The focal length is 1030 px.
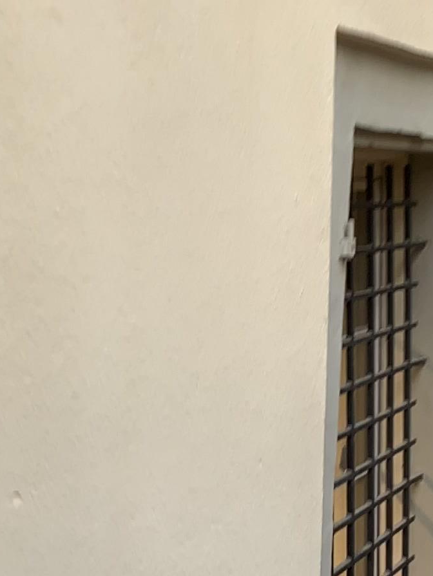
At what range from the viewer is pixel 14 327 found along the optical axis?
3.75ft

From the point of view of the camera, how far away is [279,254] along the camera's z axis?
5.43 feet

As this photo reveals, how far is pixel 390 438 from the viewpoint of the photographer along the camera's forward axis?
2.60 meters

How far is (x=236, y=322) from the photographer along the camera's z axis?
156 cm

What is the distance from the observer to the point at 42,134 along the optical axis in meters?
1.16

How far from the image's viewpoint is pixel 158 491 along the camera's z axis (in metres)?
1.42

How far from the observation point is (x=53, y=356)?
1204mm

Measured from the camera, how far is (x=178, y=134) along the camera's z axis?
1.39 m

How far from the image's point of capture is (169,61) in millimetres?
1359
